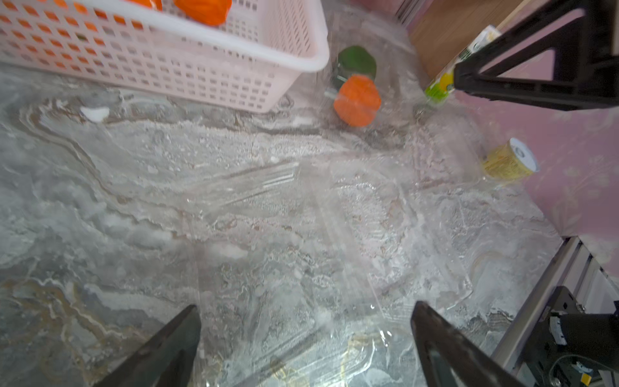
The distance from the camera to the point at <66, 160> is 0.185 m.
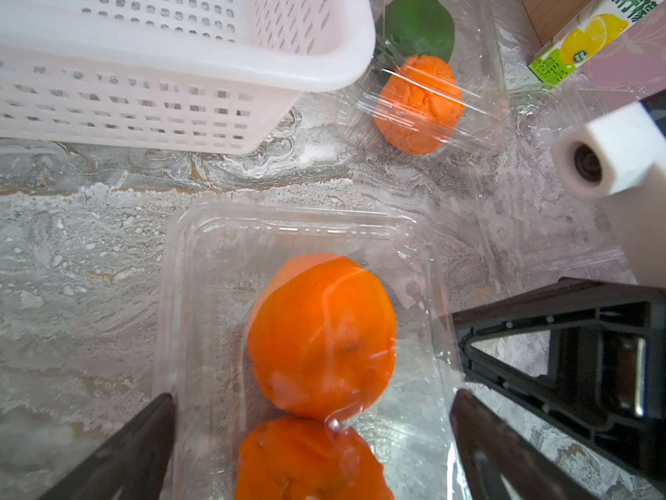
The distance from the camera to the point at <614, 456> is 0.117 m.
